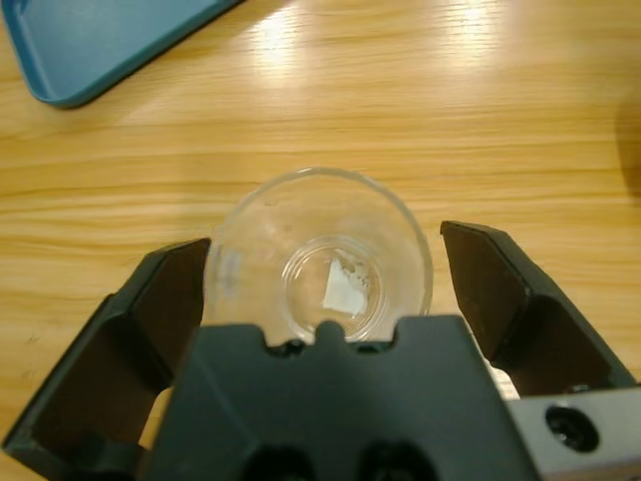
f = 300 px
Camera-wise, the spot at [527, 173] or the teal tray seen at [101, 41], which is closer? The spot at [527, 173]
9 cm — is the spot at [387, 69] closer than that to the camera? Nope
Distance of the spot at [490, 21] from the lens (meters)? Around 0.193 m
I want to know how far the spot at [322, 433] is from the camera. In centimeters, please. Around 4.3 cm
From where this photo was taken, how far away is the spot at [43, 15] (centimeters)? Around 23.0 cm
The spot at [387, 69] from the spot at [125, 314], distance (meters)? Around 0.204 m
